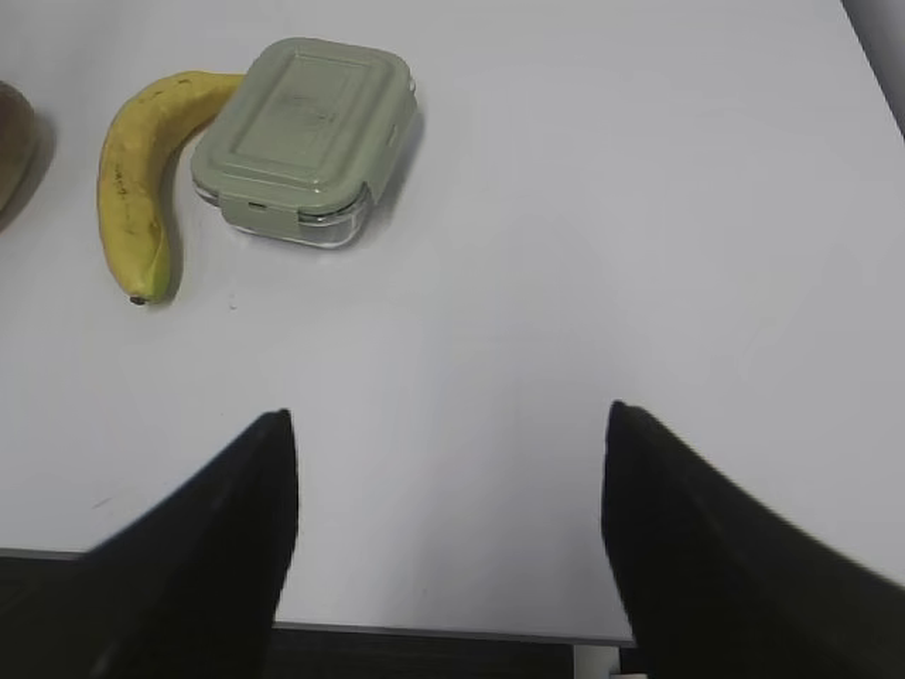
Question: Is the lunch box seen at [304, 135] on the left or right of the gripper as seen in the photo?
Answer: Left.

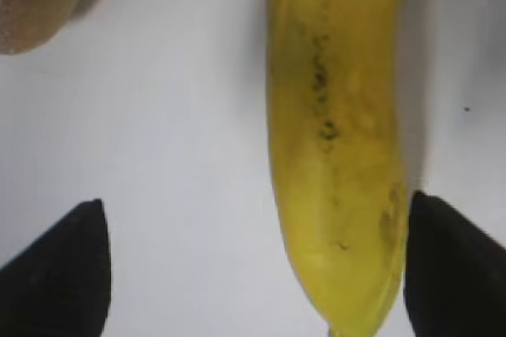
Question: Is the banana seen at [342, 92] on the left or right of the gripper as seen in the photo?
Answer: Right.

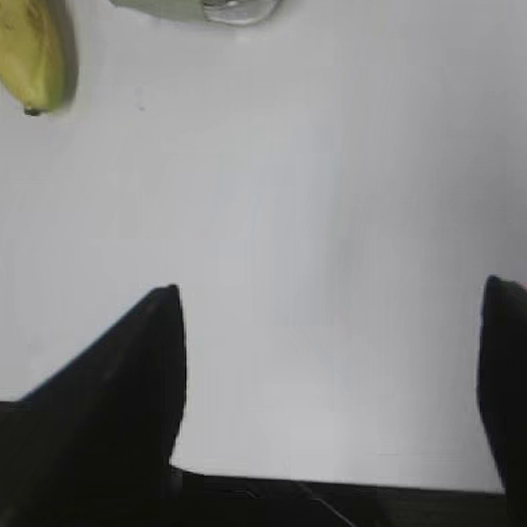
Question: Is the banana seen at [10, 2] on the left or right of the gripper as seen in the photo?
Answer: Left.

